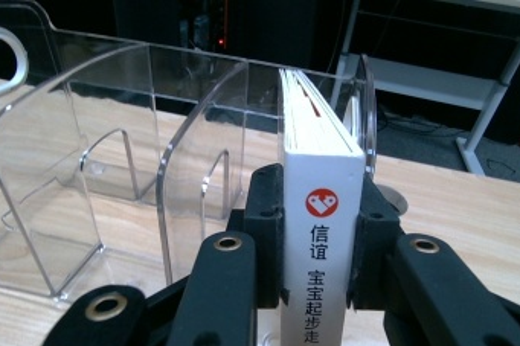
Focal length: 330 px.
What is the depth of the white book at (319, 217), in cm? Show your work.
Physical size: about 1.6 cm
Edge pixels: (285, 217), (356, 217)
Size in the image = 356 - 285 = 71 px
Distance from the camera = focal length * physical size / size in the image = 330 * 1.6 / 71 = 7.4 cm
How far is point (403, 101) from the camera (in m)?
1.942
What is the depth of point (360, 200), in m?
0.083
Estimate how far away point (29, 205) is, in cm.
17.0
